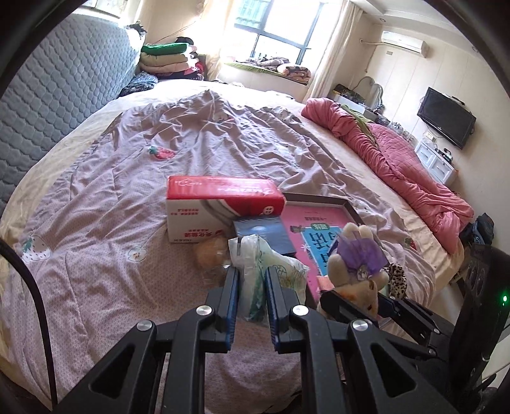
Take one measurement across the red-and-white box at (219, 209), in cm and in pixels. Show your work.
Physical size: about 17.1 cm
Edge pixels: (166, 209), (283, 209)
Size in the image = 283 - 166 = 117 px
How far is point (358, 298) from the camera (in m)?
0.132
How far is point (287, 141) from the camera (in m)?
0.693
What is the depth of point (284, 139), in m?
0.699
